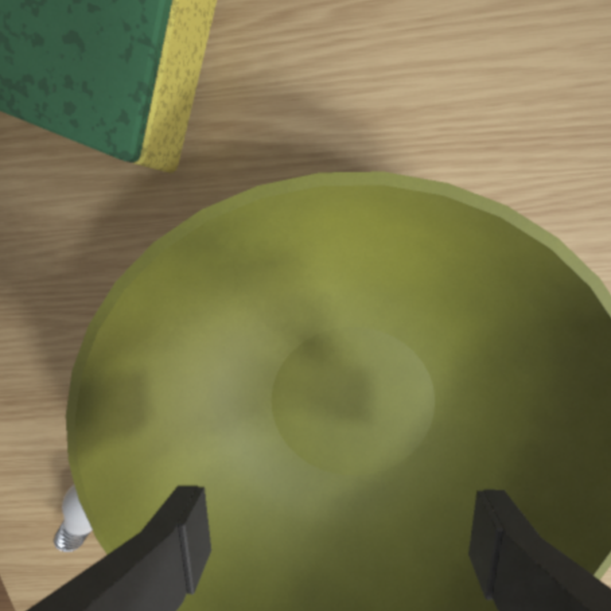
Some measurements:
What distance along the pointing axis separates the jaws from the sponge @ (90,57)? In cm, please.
3.6 centimeters
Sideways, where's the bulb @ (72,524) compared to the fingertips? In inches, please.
left: 4.9 inches
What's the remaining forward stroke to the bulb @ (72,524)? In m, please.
0.052 meters
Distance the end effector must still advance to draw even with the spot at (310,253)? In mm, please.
47 millimeters
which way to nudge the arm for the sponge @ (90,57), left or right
left
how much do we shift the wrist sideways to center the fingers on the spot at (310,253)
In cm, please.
left: 1.1 centimeters
